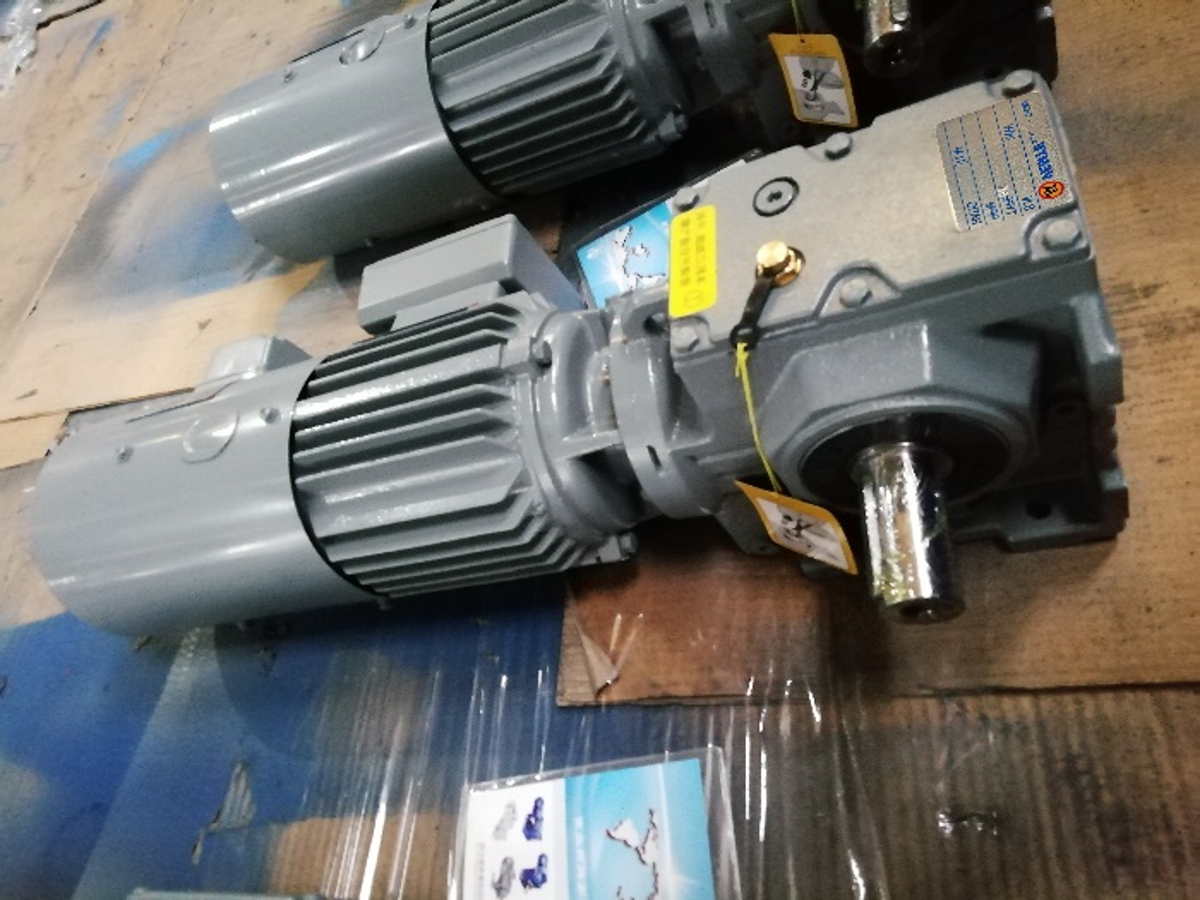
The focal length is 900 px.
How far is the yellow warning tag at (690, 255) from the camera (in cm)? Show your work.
Endpoints: (693, 208), (693, 315)
Physical span ~ 6.0 cm
Span in pixels = 315 - 208 = 107 px
Depth = focal length * physical span / span in pixels = 900 * 6.0 / 107 = 50.5 cm
